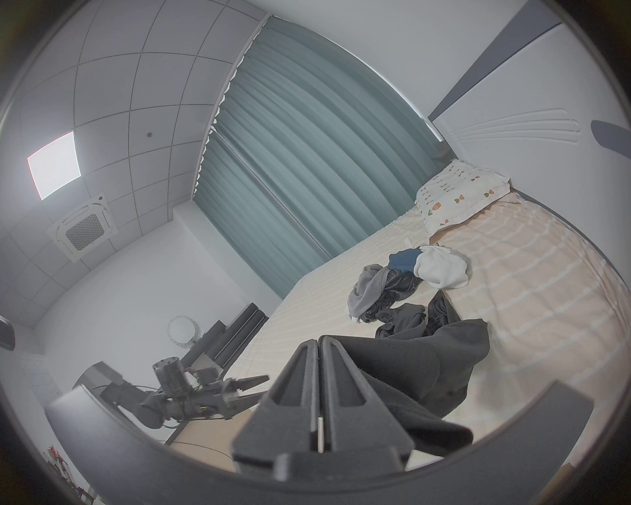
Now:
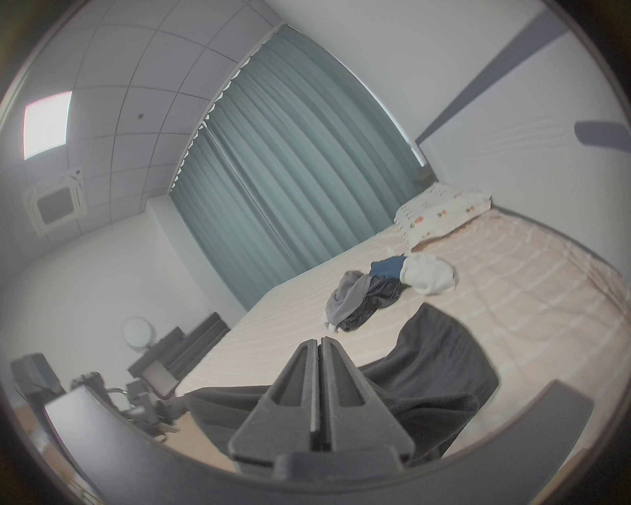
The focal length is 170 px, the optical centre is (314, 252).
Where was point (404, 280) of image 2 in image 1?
[418, 275]
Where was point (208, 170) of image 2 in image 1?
[226, 171]
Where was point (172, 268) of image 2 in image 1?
[207, 267]
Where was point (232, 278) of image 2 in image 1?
[264, 270]
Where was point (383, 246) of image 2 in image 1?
[404, 233]
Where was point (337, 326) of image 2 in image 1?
[359, 318]
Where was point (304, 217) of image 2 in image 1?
[326, 206]
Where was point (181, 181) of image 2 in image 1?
[202, 186]
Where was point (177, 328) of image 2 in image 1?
[219, 322]
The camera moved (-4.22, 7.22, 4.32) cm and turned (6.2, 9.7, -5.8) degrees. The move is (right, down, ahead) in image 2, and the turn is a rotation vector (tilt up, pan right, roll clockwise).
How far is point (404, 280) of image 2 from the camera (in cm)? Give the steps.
In image 1: (418, 275)
Lens distortion: too large to triangulate
Depth ≈ 48.2 cm
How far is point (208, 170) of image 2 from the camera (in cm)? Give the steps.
In image 1: (226, 171)
Lens distortion: too large to triangulate
Depth ≈ 205.2 cm
